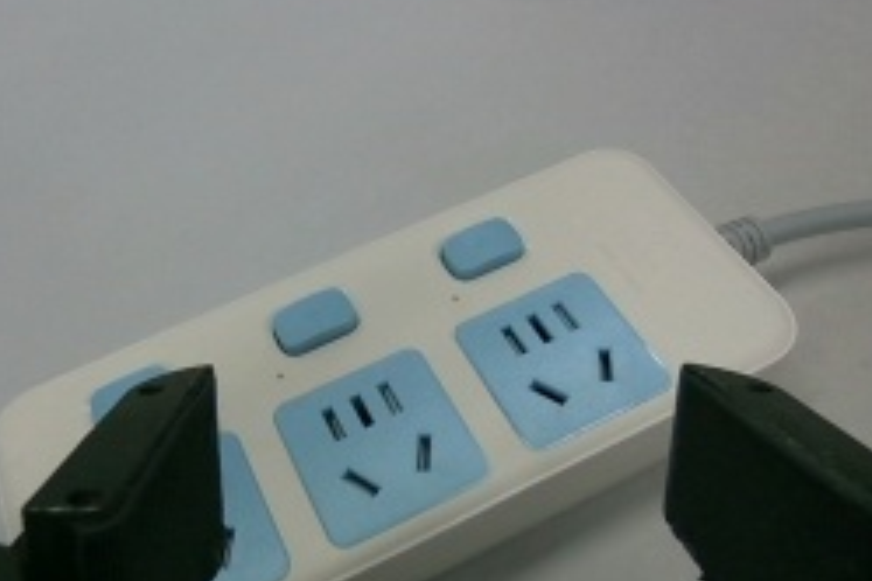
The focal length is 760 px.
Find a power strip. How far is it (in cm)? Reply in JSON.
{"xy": [443, 372], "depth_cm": 16.0}
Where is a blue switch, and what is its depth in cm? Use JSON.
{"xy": [316, 320], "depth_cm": 16.6}
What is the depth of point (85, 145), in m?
0.250
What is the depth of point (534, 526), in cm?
17.2
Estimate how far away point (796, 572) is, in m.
0.076
